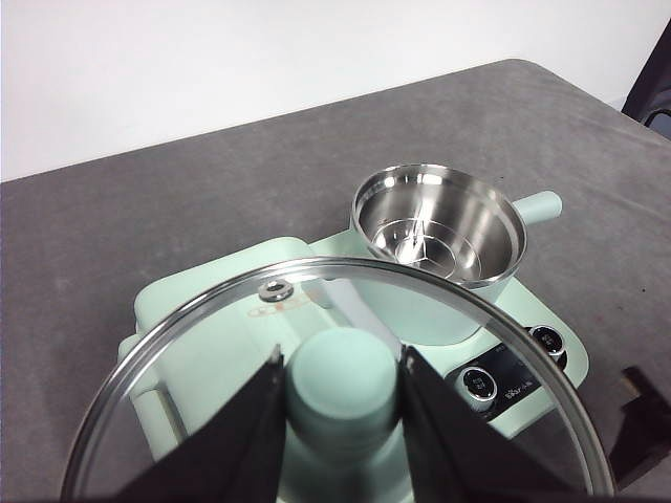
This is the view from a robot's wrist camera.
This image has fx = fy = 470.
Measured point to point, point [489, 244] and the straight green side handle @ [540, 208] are 80 millimetres apart.
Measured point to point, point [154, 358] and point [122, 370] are 11 millimetres apart.
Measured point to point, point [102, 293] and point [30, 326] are 69 millimetres apart.
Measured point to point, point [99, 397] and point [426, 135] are 705 millimetres apart.
